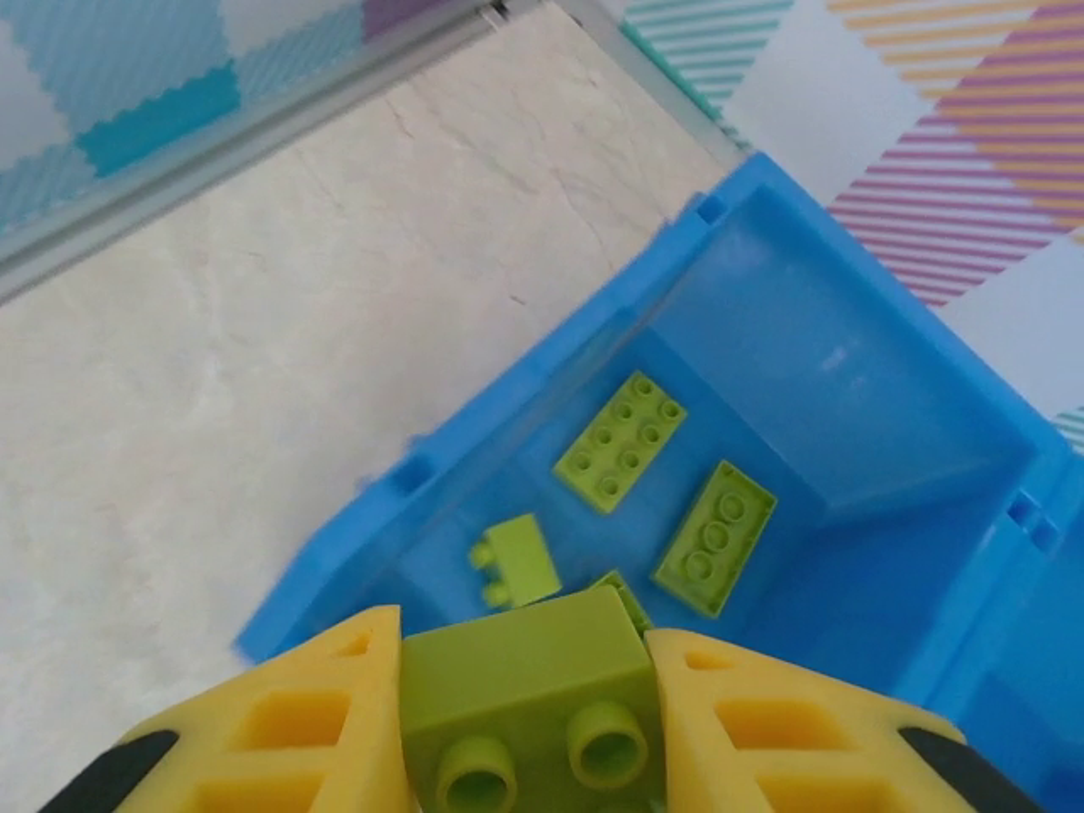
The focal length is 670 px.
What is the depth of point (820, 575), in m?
0.277
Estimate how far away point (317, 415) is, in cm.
28.5
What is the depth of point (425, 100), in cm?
34.9
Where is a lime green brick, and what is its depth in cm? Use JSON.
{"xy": [607, 458], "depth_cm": 29.5}
